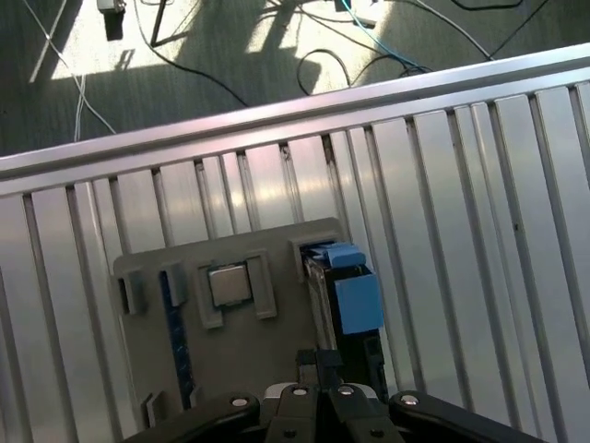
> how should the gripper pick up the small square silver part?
Grip it lightly by its opposite edges and lift straight up so it doesn't catch on the holder.
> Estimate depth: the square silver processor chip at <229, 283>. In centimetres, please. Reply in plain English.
About 31.5 centimetres from the camera.
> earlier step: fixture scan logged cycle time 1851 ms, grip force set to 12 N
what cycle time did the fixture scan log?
The fixture scan logged a cycle time of 1851 ms.
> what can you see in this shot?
grey fixture, square silver part, bright blue piece, ribbed metal table, gripper, cables on the floor
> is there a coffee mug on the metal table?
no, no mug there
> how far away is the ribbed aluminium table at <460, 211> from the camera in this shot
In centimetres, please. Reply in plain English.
About 33.8 centimetres.
